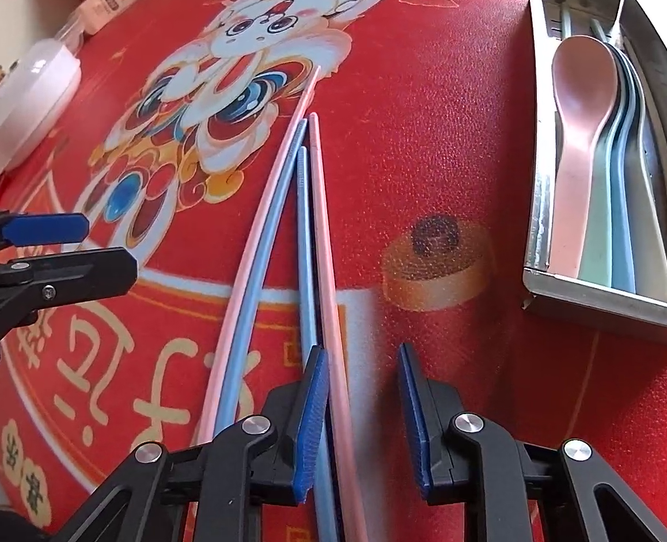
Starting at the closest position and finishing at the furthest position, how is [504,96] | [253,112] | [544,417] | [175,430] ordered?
[544,417], [175,430], [504,96], [253,112]

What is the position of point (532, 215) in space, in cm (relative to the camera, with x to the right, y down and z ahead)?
(5.8, -1.7, 9.1)

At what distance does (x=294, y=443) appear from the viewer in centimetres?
7.1

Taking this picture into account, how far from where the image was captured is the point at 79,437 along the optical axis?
0.15 metres

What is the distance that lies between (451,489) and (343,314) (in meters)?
0.09

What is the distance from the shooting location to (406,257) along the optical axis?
0.463 ft

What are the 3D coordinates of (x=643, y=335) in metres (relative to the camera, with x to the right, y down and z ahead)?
(0.117, 0.025, 0.095)

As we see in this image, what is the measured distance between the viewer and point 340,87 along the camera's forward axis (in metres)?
0.19

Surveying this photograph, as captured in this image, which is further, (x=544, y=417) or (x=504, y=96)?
(x=504, y=96)

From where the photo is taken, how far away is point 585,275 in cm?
10.3

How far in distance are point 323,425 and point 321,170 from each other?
11.3 centimetres

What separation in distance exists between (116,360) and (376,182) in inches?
6.46

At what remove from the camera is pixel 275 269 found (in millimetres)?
156

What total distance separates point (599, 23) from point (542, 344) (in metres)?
0.27

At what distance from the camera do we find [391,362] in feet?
0.42

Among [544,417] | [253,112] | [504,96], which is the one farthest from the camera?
[253,112]

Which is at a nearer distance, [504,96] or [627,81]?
[627,81]

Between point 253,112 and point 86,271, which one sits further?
point 253,112

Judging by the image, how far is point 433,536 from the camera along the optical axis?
9.8 cm

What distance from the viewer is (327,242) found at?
15.0 cm

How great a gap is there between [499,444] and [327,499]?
74 millimetres

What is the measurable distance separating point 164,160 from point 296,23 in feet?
0.52

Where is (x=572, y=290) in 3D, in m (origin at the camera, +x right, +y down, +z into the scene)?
(0.064, 0.005, 0.081)
